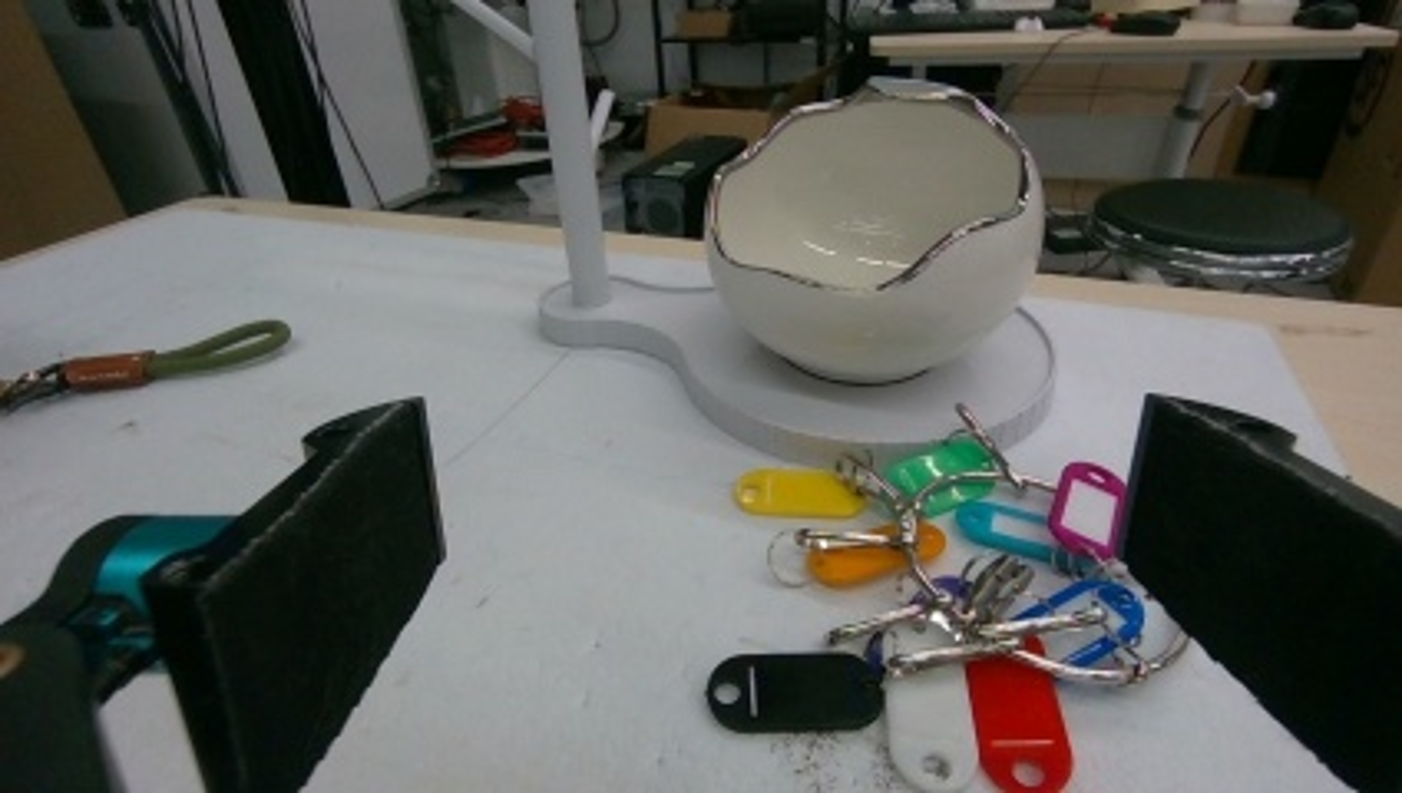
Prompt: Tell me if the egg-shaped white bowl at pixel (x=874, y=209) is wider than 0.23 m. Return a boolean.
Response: false

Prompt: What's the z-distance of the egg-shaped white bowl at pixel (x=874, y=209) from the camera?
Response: I'd estimate 13.2 in.

